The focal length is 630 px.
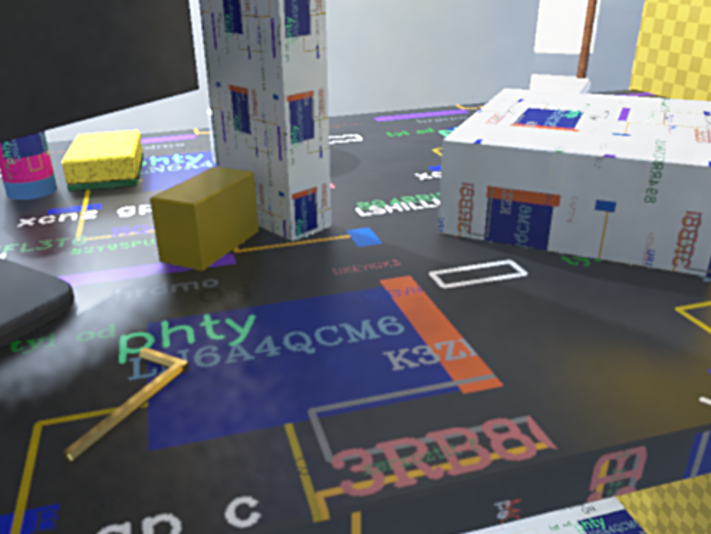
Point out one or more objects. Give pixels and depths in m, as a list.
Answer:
- sponge (104, 161): 0.543 m
- box (270, 82): 0.408 m
- block (204, 217): 0.398 m

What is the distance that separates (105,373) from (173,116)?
0.777 m

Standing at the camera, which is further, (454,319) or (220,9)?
(220,9)

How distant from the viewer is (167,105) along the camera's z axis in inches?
39.24

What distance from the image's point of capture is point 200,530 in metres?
0.225

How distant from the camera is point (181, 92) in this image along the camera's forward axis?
507 millimetres

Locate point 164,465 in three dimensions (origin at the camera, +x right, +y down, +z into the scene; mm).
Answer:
(-77, 80, 253)

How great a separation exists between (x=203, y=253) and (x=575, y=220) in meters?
0.240

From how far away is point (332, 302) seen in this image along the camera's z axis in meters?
0.372

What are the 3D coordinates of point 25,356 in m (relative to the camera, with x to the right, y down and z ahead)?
(-0.172, 0.047, 0.321)

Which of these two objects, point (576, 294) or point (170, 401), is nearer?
point (170, 401)

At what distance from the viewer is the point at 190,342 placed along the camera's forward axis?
33.4 centimetres

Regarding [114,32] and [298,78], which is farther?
[114,32]

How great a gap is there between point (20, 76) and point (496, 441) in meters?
0.349

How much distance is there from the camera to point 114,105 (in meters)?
0.452

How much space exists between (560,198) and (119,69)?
319 millimetres

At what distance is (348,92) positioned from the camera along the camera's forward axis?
3.537 feet

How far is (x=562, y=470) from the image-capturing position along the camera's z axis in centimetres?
26.0
